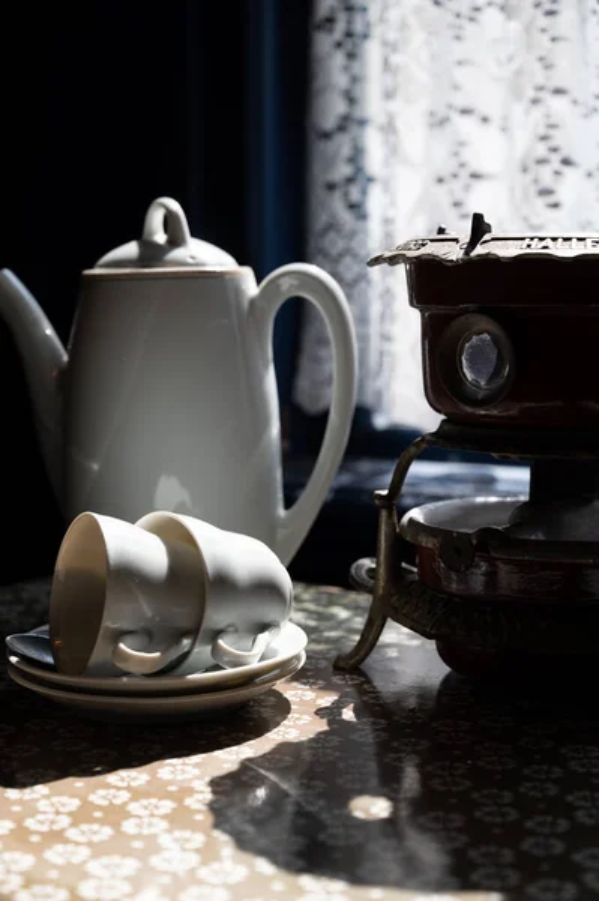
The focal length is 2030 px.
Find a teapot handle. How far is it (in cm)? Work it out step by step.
Pixel: (340, 395)
Opposite edges: (291, 557), (313, 266)
Size in the image = sqrt((313 - 291)^2 + (557 - 266)^2) = 292 px
Actual size ≈ 17.8 cm
Distance from the camera = focal length * actual size / size in the image = 2030 * 17.8 / 292 = 123.7 cm
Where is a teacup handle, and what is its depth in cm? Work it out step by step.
Pixel: (149, 656)
Opposite edges: (113, 661), (189, 649)
Size in the image = sqrt((189 - 113)^2 + (661 - 649)^2) = 77 px
Actual size ≈ 4.0 cm
Distance from the camera = focal length * actual size / size in the image = 2030 * 4.0 / 77 = 105.5 cm
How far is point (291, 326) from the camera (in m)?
1.58
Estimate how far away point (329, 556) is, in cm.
146.0
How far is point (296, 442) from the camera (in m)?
1.59
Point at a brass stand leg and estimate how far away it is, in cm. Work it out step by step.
Pixel: (382, 562)
Opposite edges: (355, 667), (418, 439)
Size in the image = sqrt((418 - 355)^2 + (667 - 439)^2) = 237 px
Actual size ≈ 13.5 cm
Distance from the camera = focal length * actual size / size in the image = 2030 * 13.5 / 237 = 115.6 cm
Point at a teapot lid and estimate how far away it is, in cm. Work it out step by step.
Pixel: (165, 244)
Opposite edges: (101, 257), (236, 262)
Size in the image = sqrt((236 - 101)^2 + (262 - 257)^2) = 135 px
Actual size ≈ 8.2 cm
Distance from the camera = focal length * actual size / size in the image = 2030 * 8.2 / 135 = 123.3 cm
